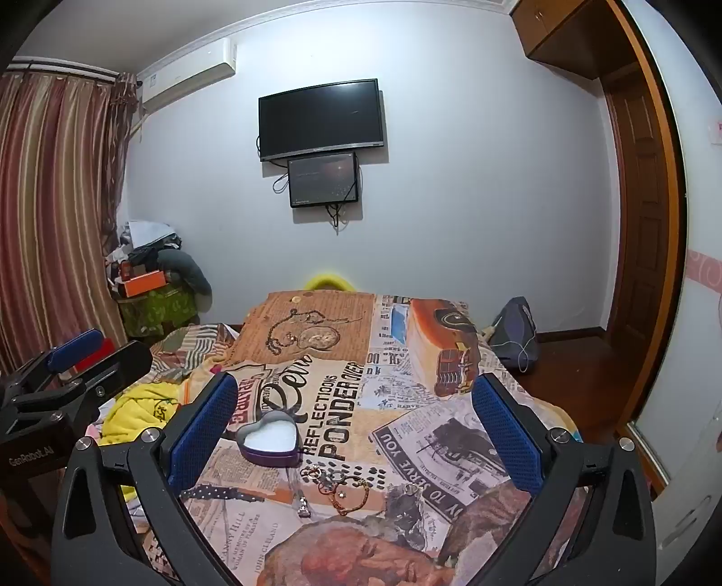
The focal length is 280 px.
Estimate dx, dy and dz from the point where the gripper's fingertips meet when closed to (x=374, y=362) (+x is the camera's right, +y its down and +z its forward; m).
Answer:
(0.056, 0.129, 0.572)

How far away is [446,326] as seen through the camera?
2.762 feet

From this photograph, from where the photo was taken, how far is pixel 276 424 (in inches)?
16.41

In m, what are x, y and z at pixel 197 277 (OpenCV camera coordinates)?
(-1.046, -0.139, 1.686)

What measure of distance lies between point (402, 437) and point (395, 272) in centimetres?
132.0

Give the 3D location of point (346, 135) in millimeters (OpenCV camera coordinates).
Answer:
(-29, -911, 1365)

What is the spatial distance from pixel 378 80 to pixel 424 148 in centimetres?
53.5

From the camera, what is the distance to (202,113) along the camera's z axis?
1449mm

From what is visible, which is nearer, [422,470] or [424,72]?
[422,470]

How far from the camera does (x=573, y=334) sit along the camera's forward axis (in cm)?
161.2

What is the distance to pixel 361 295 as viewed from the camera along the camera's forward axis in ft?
3.373

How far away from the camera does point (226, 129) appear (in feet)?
4.851

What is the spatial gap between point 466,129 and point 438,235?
69.3cm

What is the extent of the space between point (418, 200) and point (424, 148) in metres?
0.319

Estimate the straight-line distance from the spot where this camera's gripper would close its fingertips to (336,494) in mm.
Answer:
290

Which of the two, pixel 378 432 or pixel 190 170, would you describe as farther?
pixel 190 170

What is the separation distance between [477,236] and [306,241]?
3.390 feet

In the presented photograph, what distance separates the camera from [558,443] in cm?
5.9

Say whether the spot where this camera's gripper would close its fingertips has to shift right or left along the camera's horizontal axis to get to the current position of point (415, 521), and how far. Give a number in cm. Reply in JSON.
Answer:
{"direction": "right", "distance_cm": 7.7}

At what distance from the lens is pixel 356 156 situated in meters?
1.419

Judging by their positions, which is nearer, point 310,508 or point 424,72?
point 310,508

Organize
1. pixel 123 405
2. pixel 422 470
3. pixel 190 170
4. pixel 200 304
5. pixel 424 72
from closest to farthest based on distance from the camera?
pixel 422 470
pixel 123 405
pixel 424 72
pixel 190 170
pixel 200 304

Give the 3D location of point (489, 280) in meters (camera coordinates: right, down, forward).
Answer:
(0.860, -0.111, 1.590)

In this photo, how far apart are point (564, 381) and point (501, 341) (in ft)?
1.616

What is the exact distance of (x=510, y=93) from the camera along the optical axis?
119.4 cm

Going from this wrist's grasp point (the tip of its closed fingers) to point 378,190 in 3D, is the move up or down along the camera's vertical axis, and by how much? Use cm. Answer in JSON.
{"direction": "up", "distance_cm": 65.4}

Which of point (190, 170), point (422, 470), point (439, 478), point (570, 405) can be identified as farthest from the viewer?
point (190, 170)
